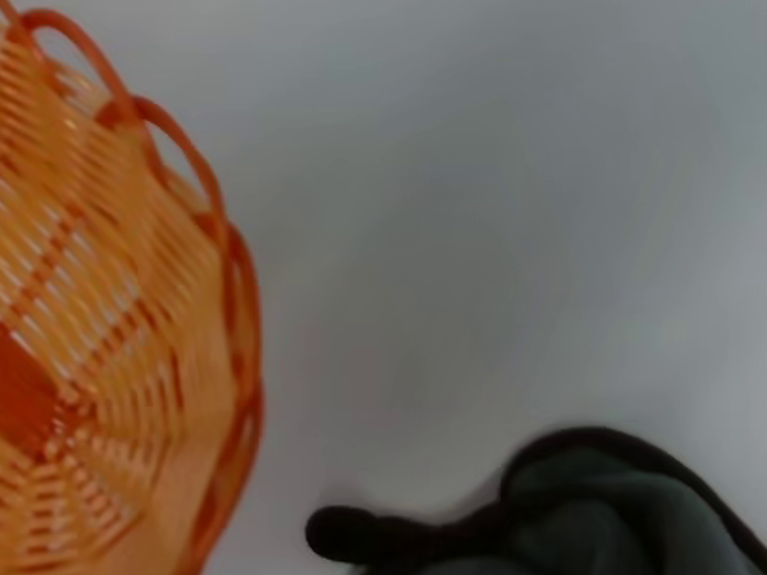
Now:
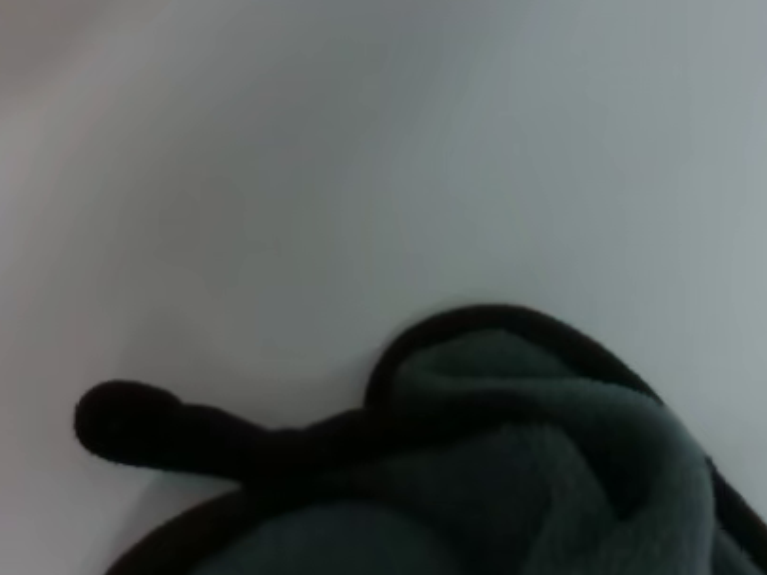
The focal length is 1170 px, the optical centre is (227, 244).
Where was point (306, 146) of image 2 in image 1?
[451, 349]
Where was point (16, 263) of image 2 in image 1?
[263, 446]
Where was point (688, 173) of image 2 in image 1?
[729, 344]
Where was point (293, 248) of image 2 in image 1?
[449, 421]
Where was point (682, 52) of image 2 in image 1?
[716, 258]
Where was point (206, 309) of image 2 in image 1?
[393, 467]
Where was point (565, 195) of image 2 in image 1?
[640, 368]
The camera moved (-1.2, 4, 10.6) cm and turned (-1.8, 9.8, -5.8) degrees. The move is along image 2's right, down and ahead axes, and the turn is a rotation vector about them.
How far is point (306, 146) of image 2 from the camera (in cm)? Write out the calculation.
In image 1: (451, 349)
Lens distortion: small
Corrected for the turn = (451, 349) rotated by (1.8, -9.8, 5.8) degrees = (239, 322)
Parallax in y = 322 - 146 = 176 px
Pixels from centre = 322 - 244 = 78 px
Depth = (focal length * move down - pixels from centre * move ahead) / parallax = (1170 * 4 - 78 * 10.6) / 176 = (4680 - 826.8) / 176 = 3853.2 / 176 = 21.9 cm
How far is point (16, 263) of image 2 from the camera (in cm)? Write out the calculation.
In image 1: (263, 446)
Lens distortion: small
Corrected for the turn = (263, 446) rotated by (1.8, -9.8, 5.8) degrees = (43, 403)
Parallax in y = 403 - 263 = 140 px
Pixels from centre = 403 - 244 = 159 px
Depth = (focal length * move down - pixels from centre * move ahead) / parallax = (1170 * 4 - 159 * 10.6) / 140 = (4680 - 1685.4) / 140 = 2994.6 / 140 = 21.4 cm
